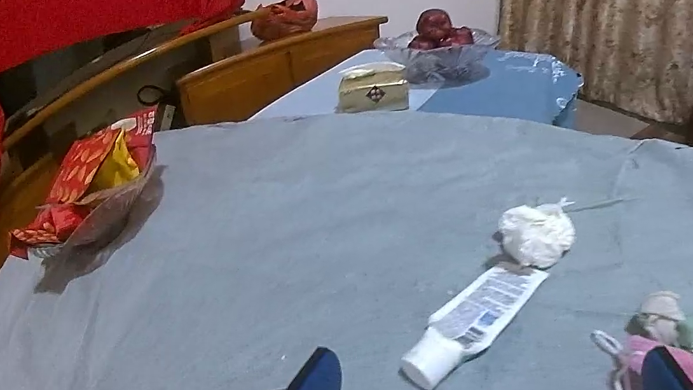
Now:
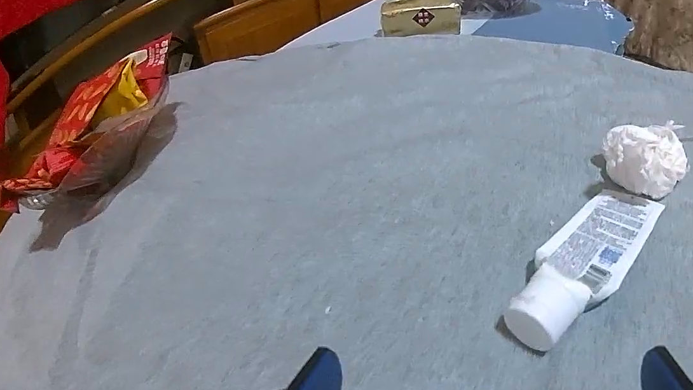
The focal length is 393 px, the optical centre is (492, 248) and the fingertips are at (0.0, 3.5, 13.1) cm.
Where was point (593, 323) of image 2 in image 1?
[470, 371]
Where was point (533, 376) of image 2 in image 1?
out of view
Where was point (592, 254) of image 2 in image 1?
[473, 318]
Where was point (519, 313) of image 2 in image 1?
[408, 363]
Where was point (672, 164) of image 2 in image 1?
[555, 239]
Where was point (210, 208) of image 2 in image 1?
[190, 274]
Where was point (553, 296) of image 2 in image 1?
[432, 352]
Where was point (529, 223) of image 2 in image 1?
[432, 293]
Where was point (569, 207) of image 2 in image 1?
[466, 279]
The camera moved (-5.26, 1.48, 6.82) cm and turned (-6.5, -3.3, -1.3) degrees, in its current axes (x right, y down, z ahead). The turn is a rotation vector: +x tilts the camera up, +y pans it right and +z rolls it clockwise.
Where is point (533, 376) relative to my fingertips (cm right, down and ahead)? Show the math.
Match in image 1: out of view, so can't triangulate
Depth ~ 16.9 cm
Right of the camera ~ 1.8 cm
Down from the camera ~ 5.7 cm
From the fingertips = (right, down, depth) - fingertips = (1.8, 5.7, 16.9) - (0.0, 3.5, 13.1) = (1.8, 2.2, 3.8) cm
Between the fingers? no
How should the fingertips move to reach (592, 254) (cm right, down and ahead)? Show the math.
Match in image 1: (473, 318)
Lens distortion: small
With the camera's turn undone = (473, 318) rotated by (6.5, 3.3, 1.3) degrees = (495, 272)
Parallax in x = 495 - 592 = -97 px
Pixels from centre = 495 - 492 = 3 px
Depth = (focal length * move right - pixels from centre * move ahead) / parallax = (393 * (-5.26) - 3 * 6.82) / (-97) = (-2067.18 - 20.46) / (-97) = -2087.64 / (-97) = 21.5 cm
Right of the camera = (x - centre x) * depth / focal length = (592 - 492) * 21.5 / 393 = 5.5 cm
Down from the camera = (y - centre y) * depth / focal length = (254 - 248) * 21.5 / 393 = 0.3 cm
From the fingertips = (right, down, depth) - fingertips = (5.5, 0.3, 21.5) - (0.0, 3.5, 13.1) = (5.5, -3.2, 8.4) cm
Between the fingers? no
